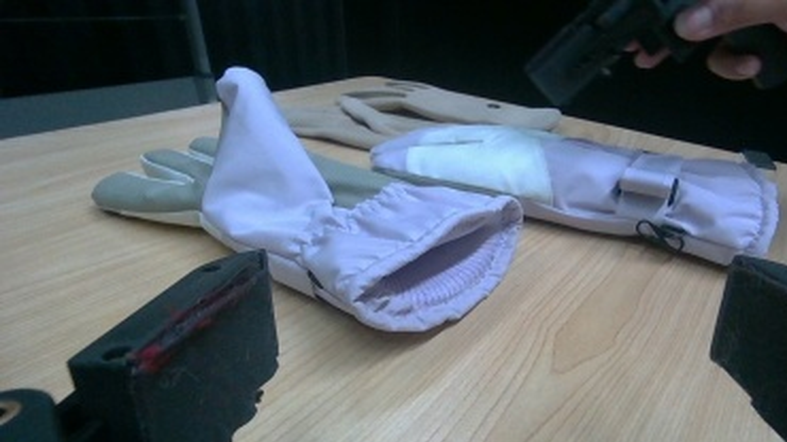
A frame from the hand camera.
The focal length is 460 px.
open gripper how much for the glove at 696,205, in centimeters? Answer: Approx. 5.2 cm.
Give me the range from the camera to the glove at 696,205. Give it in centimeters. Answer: Approx. 24.3 cm.
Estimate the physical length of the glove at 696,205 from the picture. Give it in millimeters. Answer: Approx. 238 mm.
